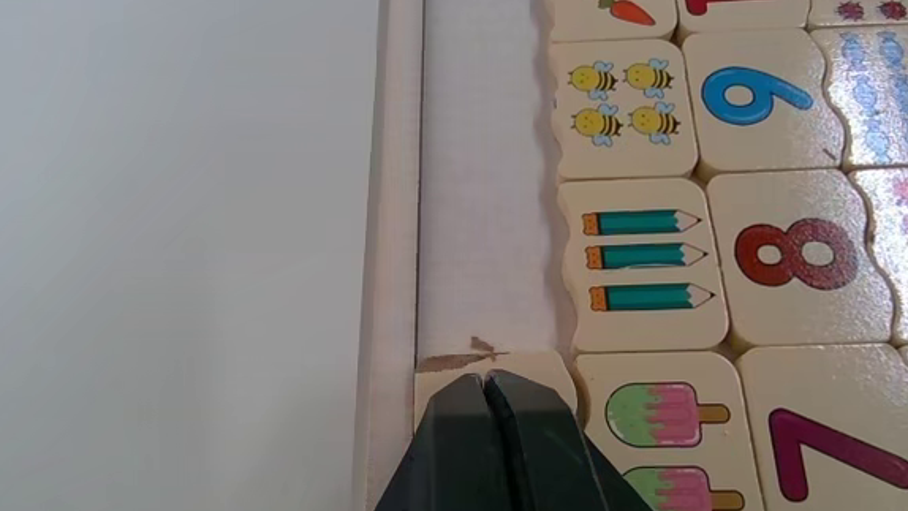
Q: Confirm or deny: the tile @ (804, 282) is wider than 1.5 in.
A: No.
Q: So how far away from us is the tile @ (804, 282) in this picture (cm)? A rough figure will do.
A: The z-distance from the camera to the tile @ (804, 282) is 11 cm.
